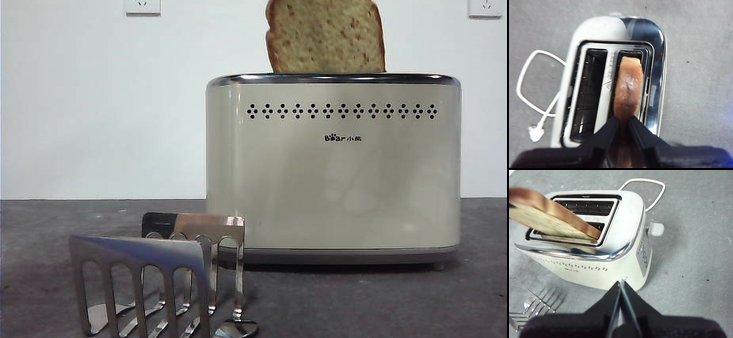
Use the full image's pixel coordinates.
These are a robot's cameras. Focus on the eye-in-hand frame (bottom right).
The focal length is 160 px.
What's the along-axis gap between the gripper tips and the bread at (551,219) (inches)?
About 3.5 in.

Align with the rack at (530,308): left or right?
That's left.

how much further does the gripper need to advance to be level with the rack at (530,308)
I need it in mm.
237 mm or so.

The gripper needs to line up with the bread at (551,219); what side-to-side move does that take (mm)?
It's 91 mm to the left.

